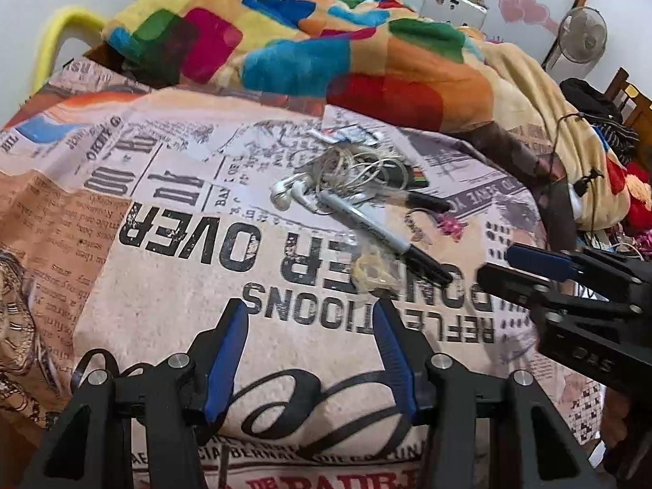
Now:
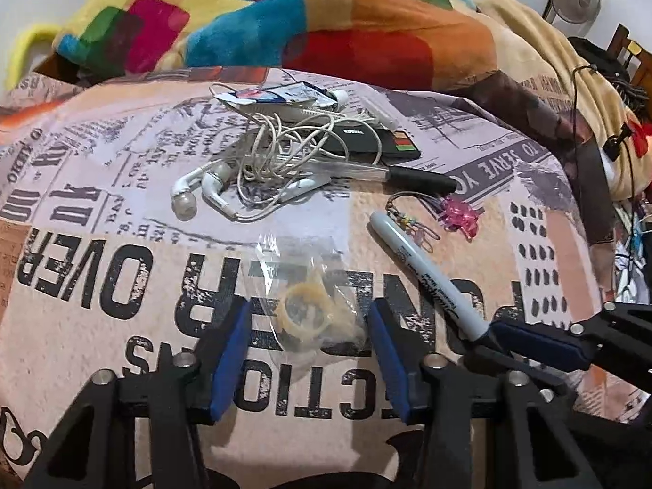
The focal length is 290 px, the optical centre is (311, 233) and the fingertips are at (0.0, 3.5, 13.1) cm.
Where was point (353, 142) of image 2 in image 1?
[390, 173]
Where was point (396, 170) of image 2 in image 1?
[413, 193]
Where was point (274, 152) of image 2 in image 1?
[346, 175]
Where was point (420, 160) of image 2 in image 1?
[428, 188]
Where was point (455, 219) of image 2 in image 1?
[448, 228]
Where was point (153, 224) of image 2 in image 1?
[258, 211]
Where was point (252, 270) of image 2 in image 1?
[329, 245]
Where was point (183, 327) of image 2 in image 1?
[287, 277]
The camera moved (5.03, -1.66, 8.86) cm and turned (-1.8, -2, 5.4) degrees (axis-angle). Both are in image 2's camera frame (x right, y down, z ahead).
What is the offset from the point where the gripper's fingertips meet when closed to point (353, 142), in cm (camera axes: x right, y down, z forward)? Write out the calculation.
Match in image 1: (390, 173)
Lens distortion: too large to triangulate
Estimated depth ~ 16.1 cm
Right of the camera ~ 2.5 cm
Down from the camera ~ -5.3 cm
From the fingertips = (right, down, depth) - fingertips = (2.5, -5.3, 16.1) - (0.0, 3.5, 13.1) = (2.5, -8.8, 3.0) cm
Would the fingertips close on that exact spot? no
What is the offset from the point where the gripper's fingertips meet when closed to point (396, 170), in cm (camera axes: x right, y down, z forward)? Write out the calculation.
Match in image 1: (413, 193)
Lens distortion: too large to triangulate
Estimated depth ~ 15.9 cm
Right of the camera ~ 4.9 cm
Down from the camera ~ -3.6 cm
From the fingertips = (right, down, depth) - fingertips = (4.9, -3.6, 15.9) - (0.0, 3.5, 13.1) = (4.9, -7.1, 2.8) cm
Would the fingertips close on that exact spot? no
